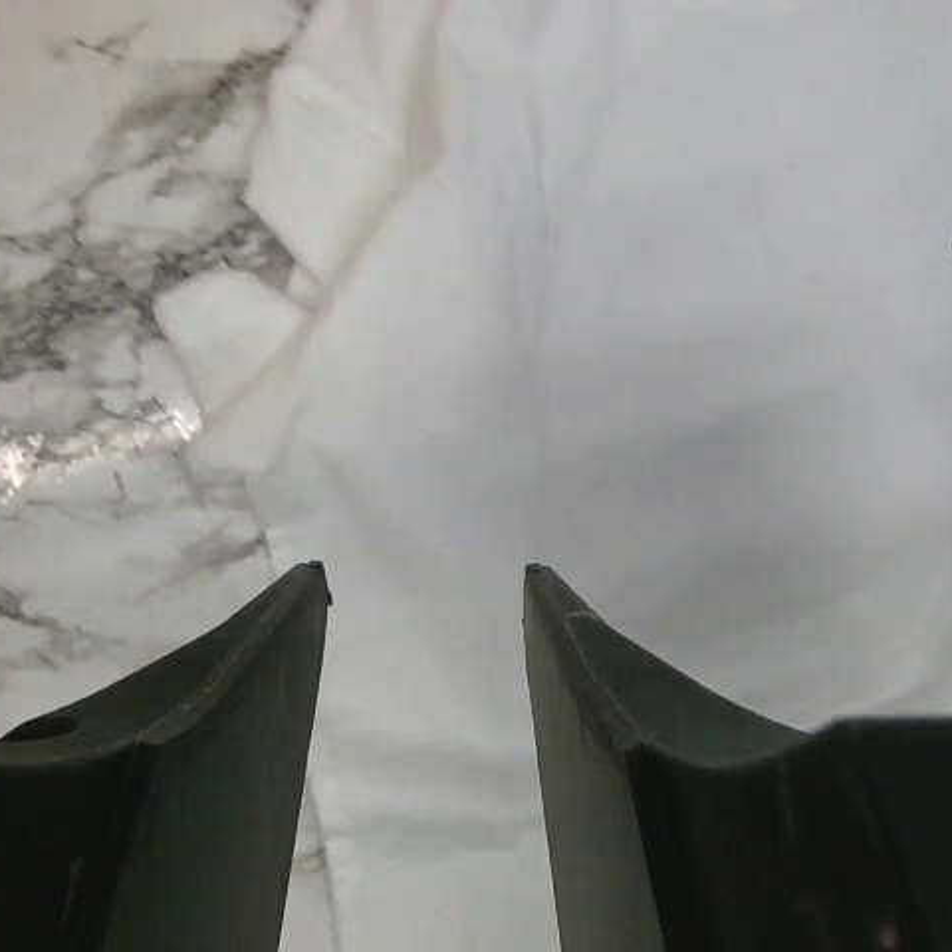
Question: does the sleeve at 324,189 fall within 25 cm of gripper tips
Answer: yes

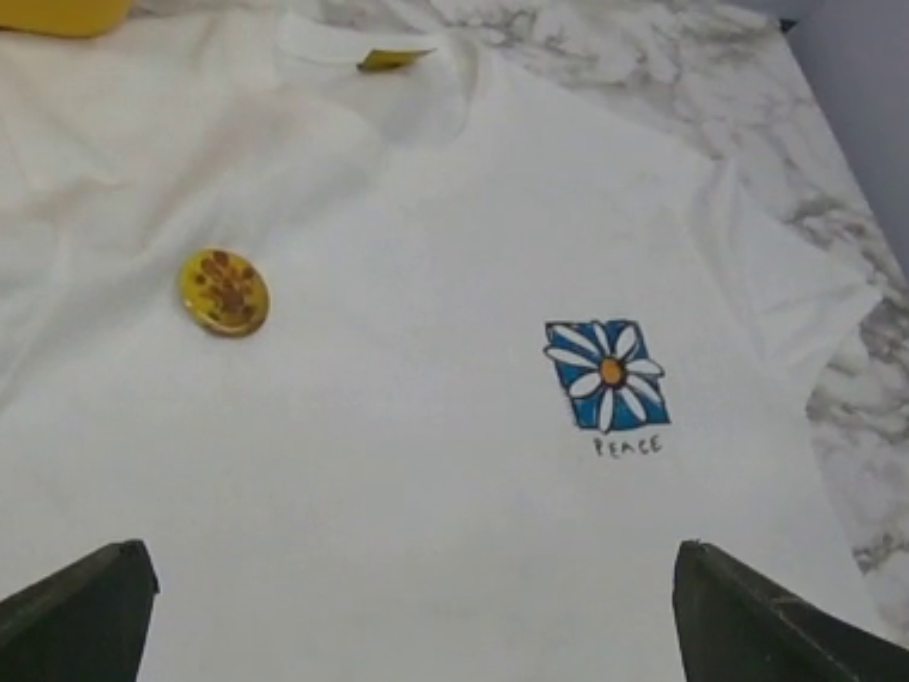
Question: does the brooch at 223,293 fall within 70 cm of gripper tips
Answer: yes

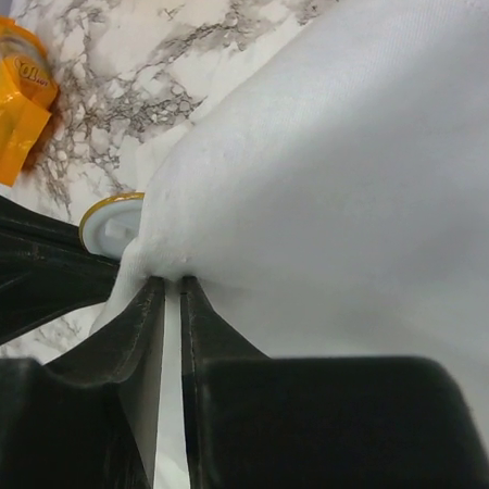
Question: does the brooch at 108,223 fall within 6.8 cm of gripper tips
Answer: yes

